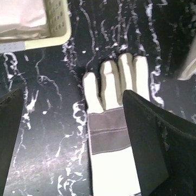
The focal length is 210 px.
> The storage basket near x=58, y=16 within 0.32 m of the fingers' ends? Reply YES or NO.
YES
